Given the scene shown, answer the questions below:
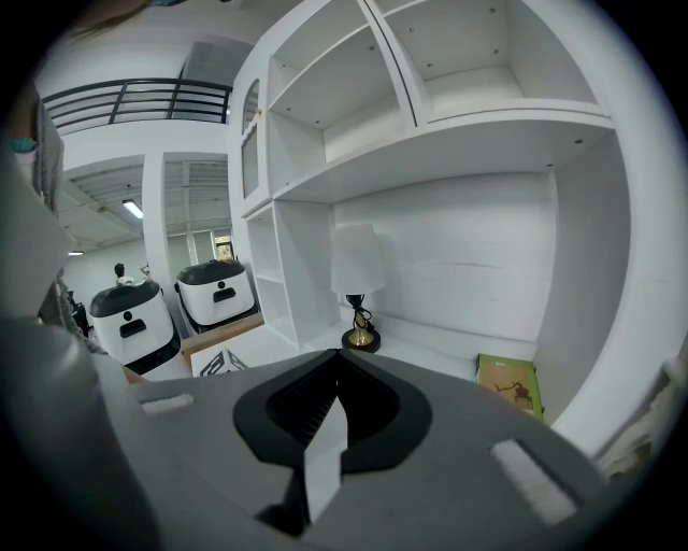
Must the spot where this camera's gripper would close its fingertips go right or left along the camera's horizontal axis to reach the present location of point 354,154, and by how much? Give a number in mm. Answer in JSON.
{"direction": "right", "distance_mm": 26}

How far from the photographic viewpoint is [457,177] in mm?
330

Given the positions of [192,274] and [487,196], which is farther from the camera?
[192,274]

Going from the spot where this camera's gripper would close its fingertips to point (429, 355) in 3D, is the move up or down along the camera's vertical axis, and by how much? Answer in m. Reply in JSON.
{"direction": "down", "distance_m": 0.196}

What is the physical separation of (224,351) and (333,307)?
0.475 meters

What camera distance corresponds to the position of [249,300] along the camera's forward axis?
3.961 ft

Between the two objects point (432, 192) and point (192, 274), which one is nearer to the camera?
point (432, 192)

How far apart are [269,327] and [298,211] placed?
52.2 cm

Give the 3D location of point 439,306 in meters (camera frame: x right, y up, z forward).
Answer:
(0.284, -0.099, 0.437)

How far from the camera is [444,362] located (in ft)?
1.284

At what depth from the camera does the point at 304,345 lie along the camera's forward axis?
547mm

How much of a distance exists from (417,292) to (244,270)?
1.271 meters

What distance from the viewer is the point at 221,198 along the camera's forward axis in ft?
9.310

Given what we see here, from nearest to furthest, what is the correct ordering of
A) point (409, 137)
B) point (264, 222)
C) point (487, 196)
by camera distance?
point (409, 137), point (487, 196), point (264, 222)

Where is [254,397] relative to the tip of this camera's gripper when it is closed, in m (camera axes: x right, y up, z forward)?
(-0.030, 0.001, -0.054)

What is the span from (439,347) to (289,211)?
62.5cm

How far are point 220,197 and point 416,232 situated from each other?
3.897m

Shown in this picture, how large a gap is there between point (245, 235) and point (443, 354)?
5.361 ft

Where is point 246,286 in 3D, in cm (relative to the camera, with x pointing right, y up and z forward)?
(-77.6, -11.4, 120.3)

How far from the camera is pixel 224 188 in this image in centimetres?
254.3

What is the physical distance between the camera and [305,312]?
0.552m

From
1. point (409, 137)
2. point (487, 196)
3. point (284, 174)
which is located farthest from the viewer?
point (284, 174)

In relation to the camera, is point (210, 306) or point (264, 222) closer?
point (264, 222)

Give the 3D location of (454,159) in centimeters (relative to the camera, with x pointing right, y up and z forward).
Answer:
(21.0, 21.3, 23.6)

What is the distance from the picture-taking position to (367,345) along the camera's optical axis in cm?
47.7

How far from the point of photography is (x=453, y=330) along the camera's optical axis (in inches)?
16.15

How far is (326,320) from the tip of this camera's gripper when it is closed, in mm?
543
